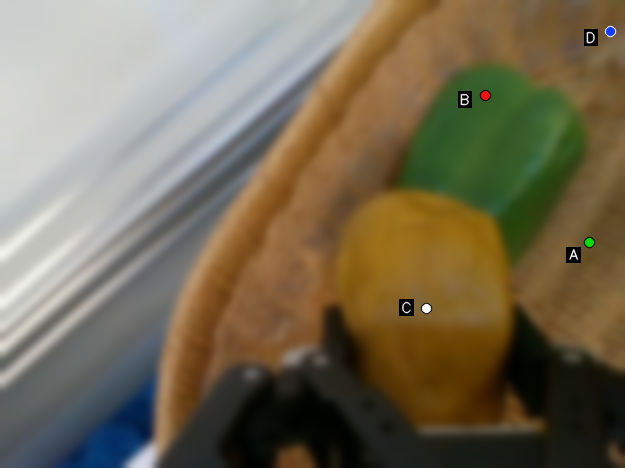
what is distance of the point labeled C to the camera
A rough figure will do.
Roughly 153 millimetres from the viewpoint.
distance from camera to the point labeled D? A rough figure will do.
It's 296 millimetres away.
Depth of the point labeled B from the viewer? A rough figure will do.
242 millimetres, roughly.
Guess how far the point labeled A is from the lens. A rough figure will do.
Depth: 276 millimetres.
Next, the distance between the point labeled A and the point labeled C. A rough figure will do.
Close to 158 millimetres.
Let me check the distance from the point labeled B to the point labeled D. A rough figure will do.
Estimated: 105 millimetres.
